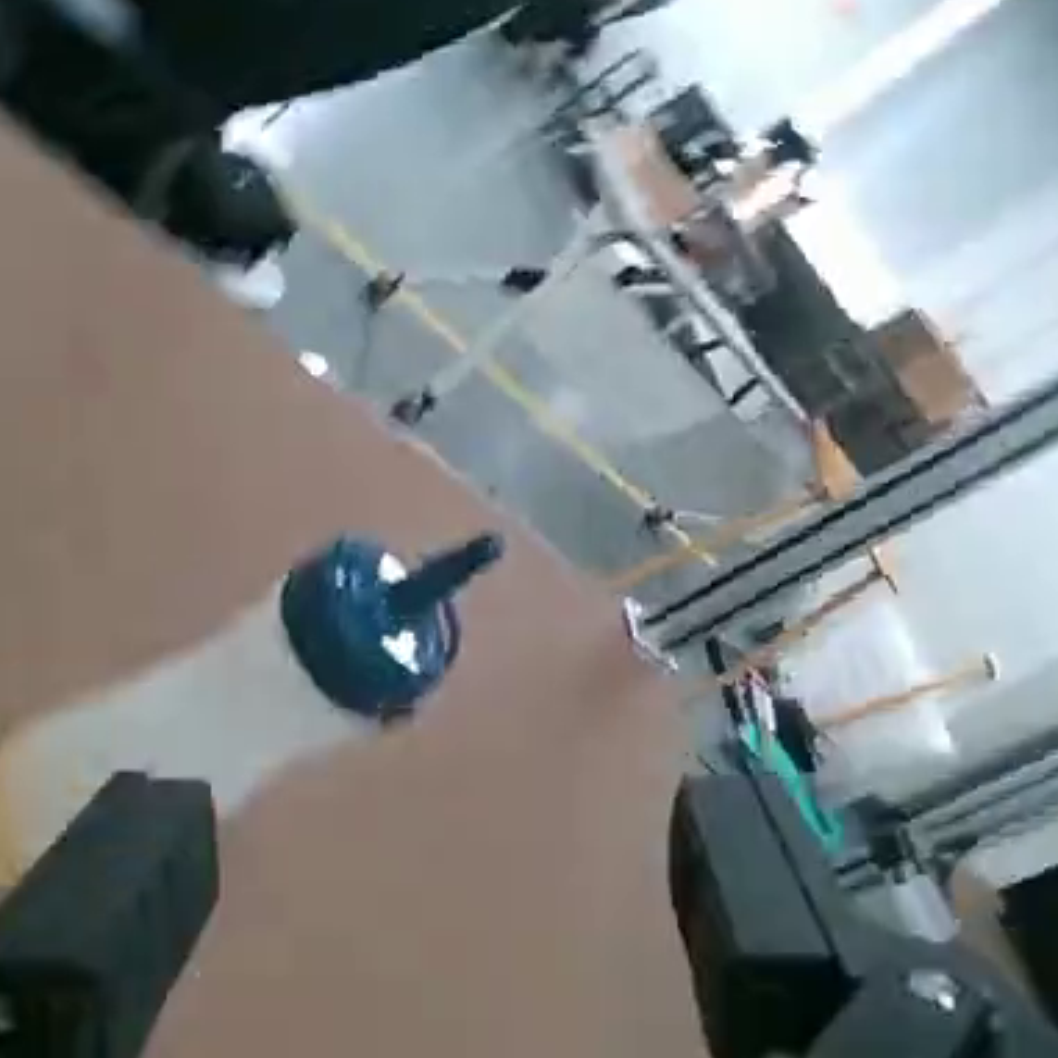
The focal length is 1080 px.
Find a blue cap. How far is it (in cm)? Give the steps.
Location: (373, 628)
Endpoints: (391, 552), (394, 716)
Size in the image = √((394 − 391)² + (716 − 552)²) = 164 px
Actual size ≈ 4.9 cm
Depth = focal length × actual size ÷ size in the image = 1080 × 4.9 ÷ 164 = 32.3 cm
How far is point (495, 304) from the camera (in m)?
3.673
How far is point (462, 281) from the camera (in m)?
3.235
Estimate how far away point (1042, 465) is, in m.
3.657
